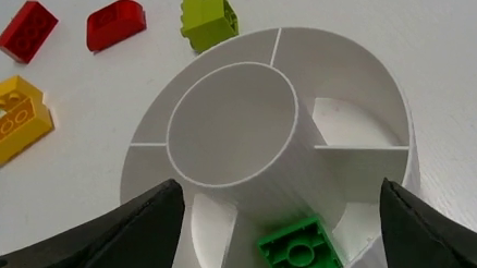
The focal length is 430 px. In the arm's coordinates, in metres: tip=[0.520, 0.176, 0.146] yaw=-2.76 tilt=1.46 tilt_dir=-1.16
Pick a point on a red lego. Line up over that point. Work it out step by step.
Red lego: at (26, 32)
Going straight down, the gripper lands at: (324, 247)
Offset right in the image ≈ -0.337 m
Offset up in the image ≈ 0.283 m
Image right, in the arm's axes = (cos(yaw), sin(yaw)) = (cos(-2.76), sin(-2.76)) = (-0.928, -0.372)
Image up, in the arm's axes = (-sin(yaw), cos(yaw)) = (0.372, -0.928)
Move = offset right × image right + offset up × image up = -0.337 × (-0.928, -0.372) + 0.283 × (0.372, -0.928) = (0.418, -0.137) m
New position = tip + move = (0.520, 0.176) + (0.418, -0.137) = (0.938, 0.039) m
Distance to move = √(0.418² + (-0.137)²) = 0.440 m
Lined up to begin with (within 0.02 m)? 0.440 ≥ 0.02, so no
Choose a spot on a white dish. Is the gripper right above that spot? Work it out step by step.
White dish: at (406, 149)
Going straight down, the gripper lands at: (324, 247)
Offset right in the image ≈ 0.044 m
Offset up in the image ≈ 0.027 m
Image right, in the arm's axes = (cos(yaw), sin(yaw)) = (cos(-2.76), sin(-2.76)) = (-0.928, -0.372)
Image up, in the arm's axes = (-sin(yaw), cos(yaw)) = (0.372, -0.928)
Move = offset right × image right + offset up × image up = 0.044 × (-0.928, -0.372) + 0.027 × (0.372, -0.928) = (-0.031, -0.041) m
New position = tip + move = (0.520, 0.176) + (-0.031, -0.041) = (0.489, 0.135) m
Distance to move = √((-0.031)² + (-0.041)²) = 0.051 m
Lined up (within 0.02 m)? 0.051 ≥ 0.02, so no
